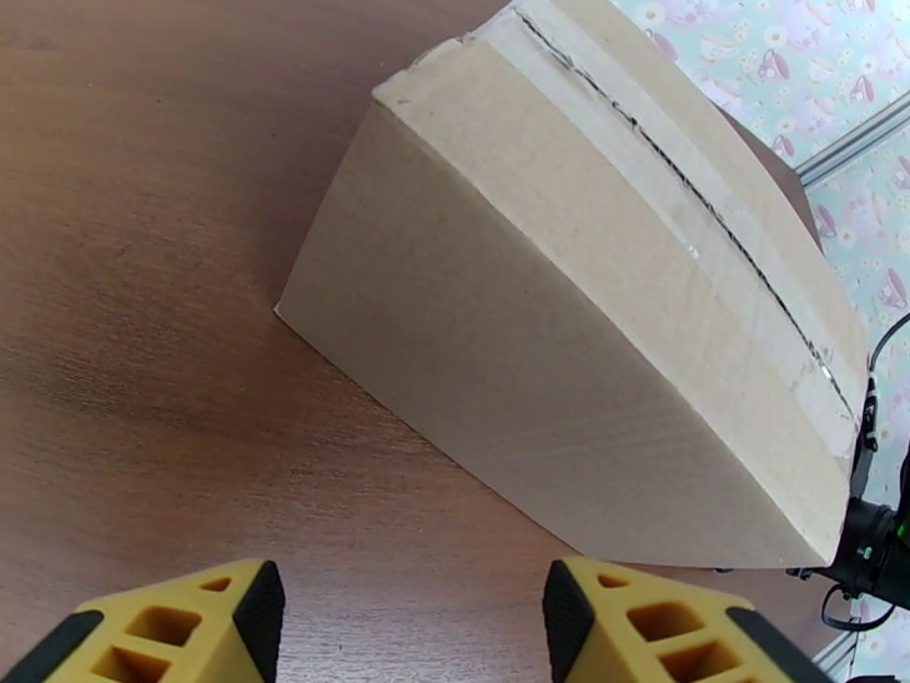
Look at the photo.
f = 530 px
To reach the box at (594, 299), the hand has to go right.
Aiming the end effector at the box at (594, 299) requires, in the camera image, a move up.
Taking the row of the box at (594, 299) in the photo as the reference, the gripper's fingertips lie below it.
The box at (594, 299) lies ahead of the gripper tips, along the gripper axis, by 5 cm.
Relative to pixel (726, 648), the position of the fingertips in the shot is higher.
